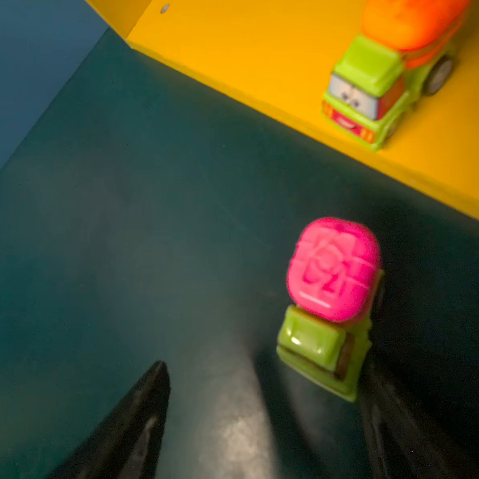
- Calling sorted(objects, key=lambda o: o.y) on pixel coordinates with y pointing down, which is first, the pink-topped car @ (x=329, y=298) or the orange-topped car @ (x=391, y=78)?
- The orange-topped car.
- Which way should the gripper drift, left or right, to steer clear of the orange-topped car @ (x=391, y=78)?
- Left.
- Going from the top of the image toward the bottom, which do you get to later: the orange-topped car @ (x=391, y=78) or the pink-topped car @ (x=329, y=298)?
- The pink-topped car.
